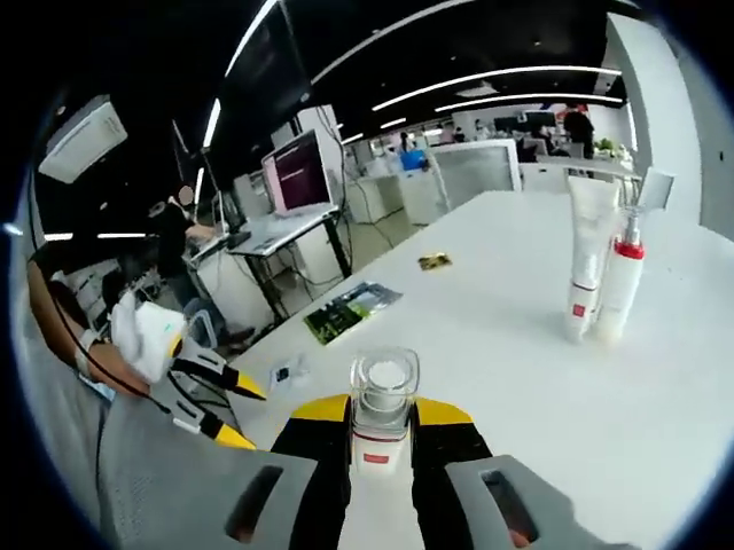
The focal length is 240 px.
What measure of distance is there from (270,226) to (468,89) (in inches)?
205.11

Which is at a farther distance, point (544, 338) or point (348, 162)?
point (348, 162)

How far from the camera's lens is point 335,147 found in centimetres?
396.5

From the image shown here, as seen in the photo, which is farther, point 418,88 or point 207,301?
point 418,88

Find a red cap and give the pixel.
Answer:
(629, 250)

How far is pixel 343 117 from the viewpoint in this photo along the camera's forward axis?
14.026 ft

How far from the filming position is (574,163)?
5.451 feet

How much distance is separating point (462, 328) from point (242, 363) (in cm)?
36.4

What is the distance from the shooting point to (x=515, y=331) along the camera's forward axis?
0.901 feet

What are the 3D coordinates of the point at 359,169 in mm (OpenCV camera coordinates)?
(-367, -1928, 3607)

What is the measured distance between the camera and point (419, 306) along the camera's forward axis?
0.38m

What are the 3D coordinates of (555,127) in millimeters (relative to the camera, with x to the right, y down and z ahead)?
(3158, -2912, 2831)

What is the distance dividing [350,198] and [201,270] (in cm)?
282.8

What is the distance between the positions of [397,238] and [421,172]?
828 millimetres

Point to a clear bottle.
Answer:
(384, 384)

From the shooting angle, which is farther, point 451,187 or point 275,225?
point 451,187

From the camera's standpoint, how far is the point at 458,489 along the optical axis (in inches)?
1.76

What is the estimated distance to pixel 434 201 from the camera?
258.6 cm

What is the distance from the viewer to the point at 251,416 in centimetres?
25.5

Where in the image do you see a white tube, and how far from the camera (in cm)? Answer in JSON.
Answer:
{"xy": [587, 252], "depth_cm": 17.7}
